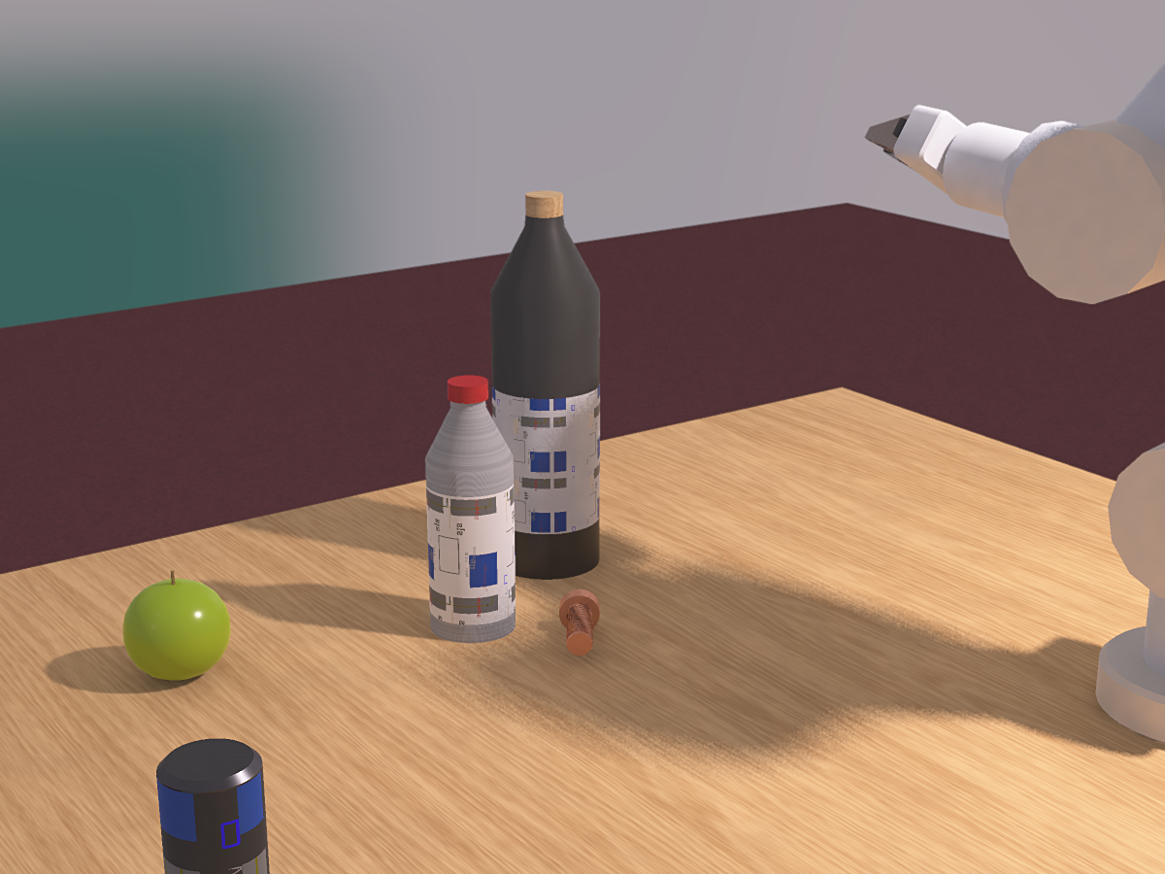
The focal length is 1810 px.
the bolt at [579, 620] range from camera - 4.4 feet.
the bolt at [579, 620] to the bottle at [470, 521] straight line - 0.4 feet.
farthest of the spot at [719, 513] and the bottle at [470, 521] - The spot at [719, 513].
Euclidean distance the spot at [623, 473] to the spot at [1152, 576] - 2.1 feet.
